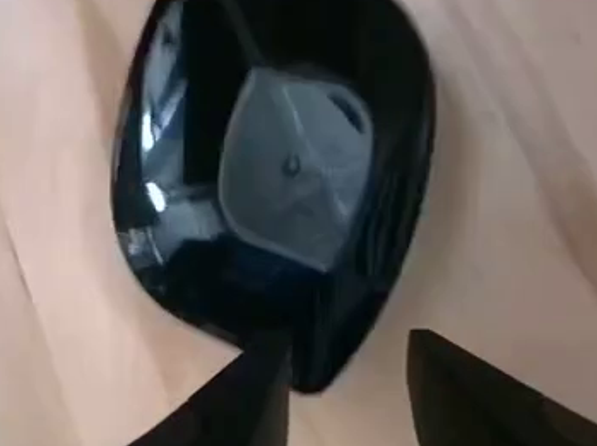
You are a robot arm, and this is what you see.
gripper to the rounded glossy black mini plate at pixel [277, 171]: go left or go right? To reach the rounded glossy black mini plate at pixel [277, 171], the hand has to go left.
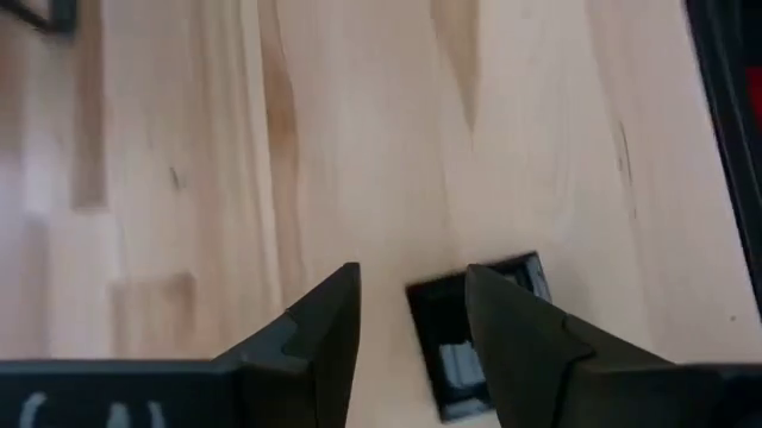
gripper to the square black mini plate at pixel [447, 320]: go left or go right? To reach the square black mini plate at pixel [447, 320], the hand has to go right.
